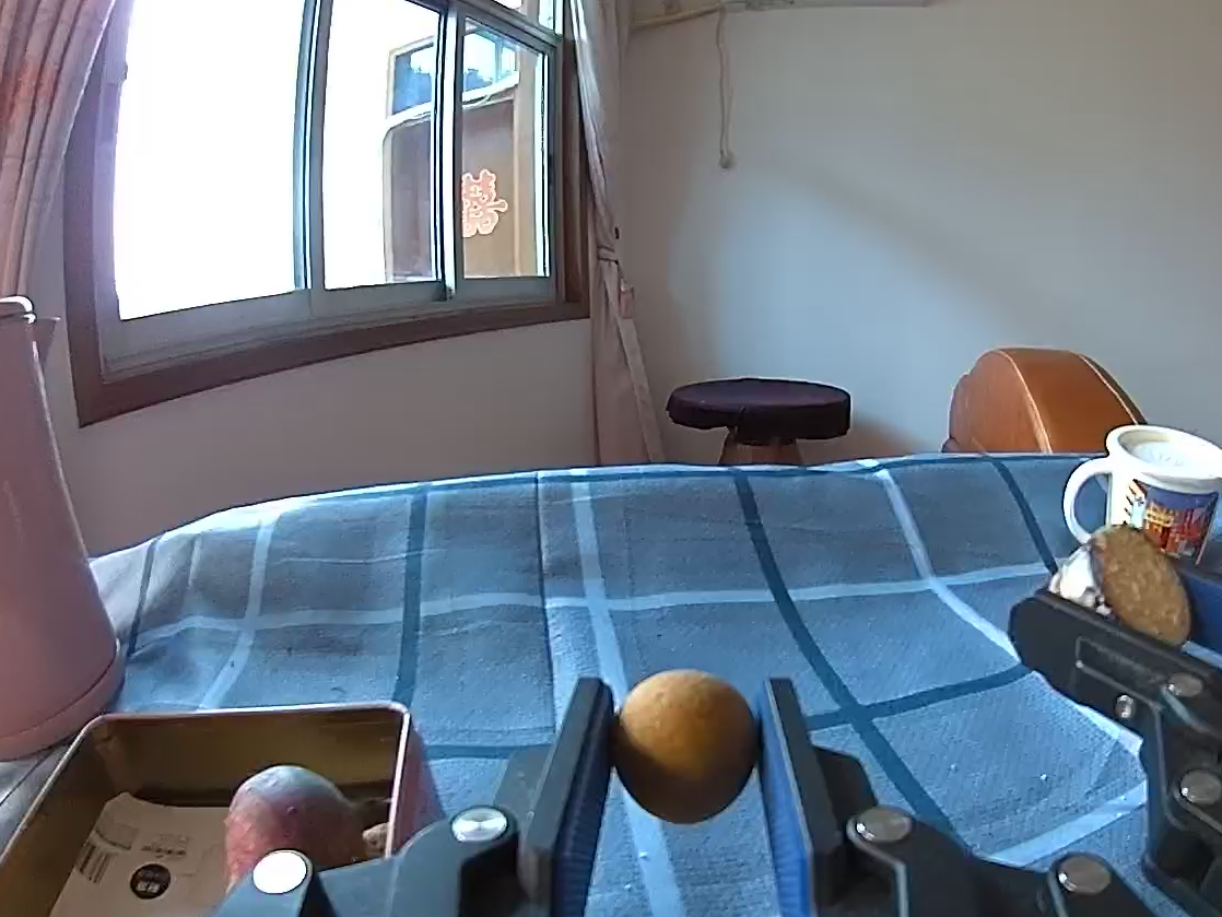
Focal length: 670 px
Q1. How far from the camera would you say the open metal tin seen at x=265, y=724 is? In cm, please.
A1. 20.5 centimeters.

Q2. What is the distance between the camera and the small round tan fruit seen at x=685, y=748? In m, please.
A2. 0.104 meters.

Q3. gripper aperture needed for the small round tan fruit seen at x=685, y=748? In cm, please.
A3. 2.6 centimeters.

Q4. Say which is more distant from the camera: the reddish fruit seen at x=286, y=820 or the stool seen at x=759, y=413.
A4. The stool.

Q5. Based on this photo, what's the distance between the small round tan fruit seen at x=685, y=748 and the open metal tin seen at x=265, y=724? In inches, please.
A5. 7.4 inches.

